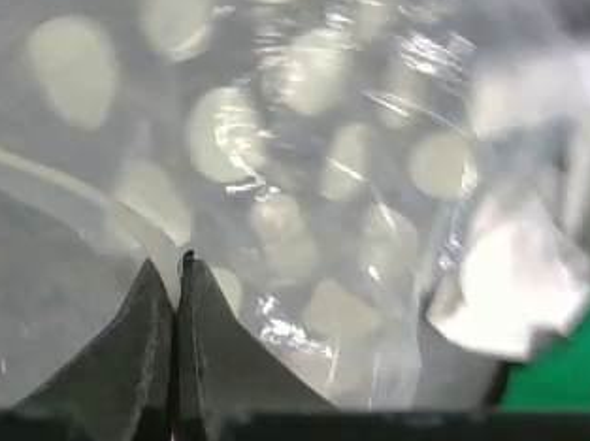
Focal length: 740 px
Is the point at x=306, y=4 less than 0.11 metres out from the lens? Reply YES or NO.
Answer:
NO
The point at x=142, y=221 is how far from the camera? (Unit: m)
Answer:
Its depth is about 0.258 metres.
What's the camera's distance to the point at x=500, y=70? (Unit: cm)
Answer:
That's 30.9 centimetres.
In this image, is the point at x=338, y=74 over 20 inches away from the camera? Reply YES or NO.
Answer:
NO
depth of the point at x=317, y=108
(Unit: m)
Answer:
0.285 metres.
